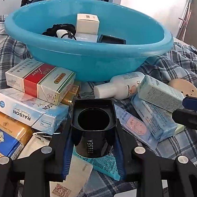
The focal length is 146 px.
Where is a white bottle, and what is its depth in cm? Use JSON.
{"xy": [119, 85], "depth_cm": 21.5}
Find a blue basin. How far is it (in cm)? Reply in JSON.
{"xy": [87, 43], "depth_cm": 15.5}
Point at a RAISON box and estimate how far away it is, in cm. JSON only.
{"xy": [26, 109], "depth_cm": 14.3}
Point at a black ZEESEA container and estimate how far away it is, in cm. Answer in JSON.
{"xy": [93, 126], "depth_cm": 11.3}
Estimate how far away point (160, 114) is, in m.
0.19
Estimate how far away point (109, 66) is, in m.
0.20
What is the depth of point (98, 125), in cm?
11.2
